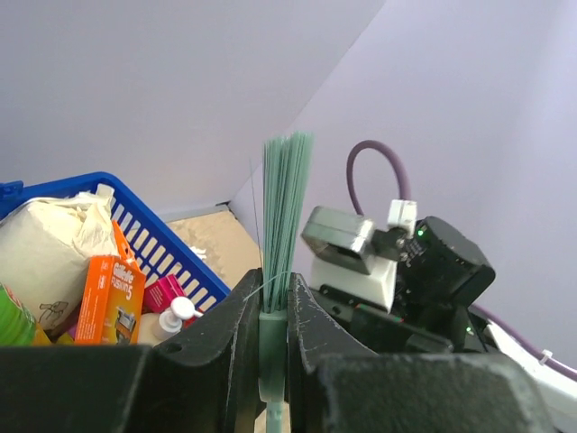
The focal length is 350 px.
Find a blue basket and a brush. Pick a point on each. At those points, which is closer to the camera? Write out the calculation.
Blue basket: at (163, 254), depth ~ 48.5 cm
Brush: at (285, 153), depth ~ 11.6 cm
Depths: 11.6 < 48.5
Answer: brush
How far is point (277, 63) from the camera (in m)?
0.664
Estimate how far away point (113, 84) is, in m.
0.457
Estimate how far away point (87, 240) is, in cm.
37.0
